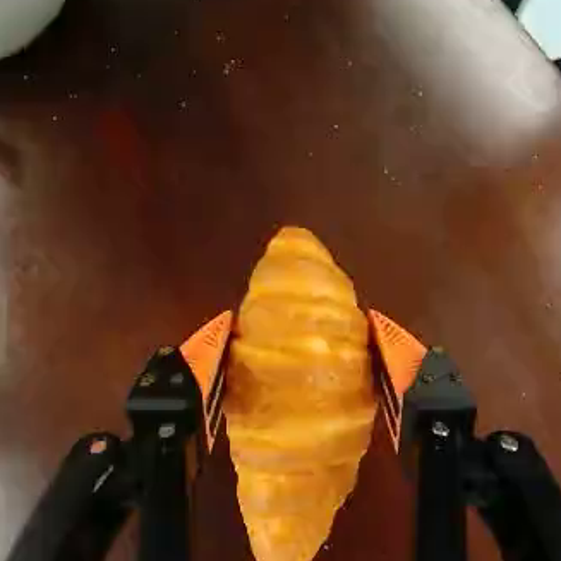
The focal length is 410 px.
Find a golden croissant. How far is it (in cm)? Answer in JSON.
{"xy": [295, 440], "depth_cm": 15.4}
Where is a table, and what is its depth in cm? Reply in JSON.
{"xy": [558, 404], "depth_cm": 19.8}
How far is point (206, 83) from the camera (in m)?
0.279
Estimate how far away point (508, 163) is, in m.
0.237
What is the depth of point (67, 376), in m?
0.231
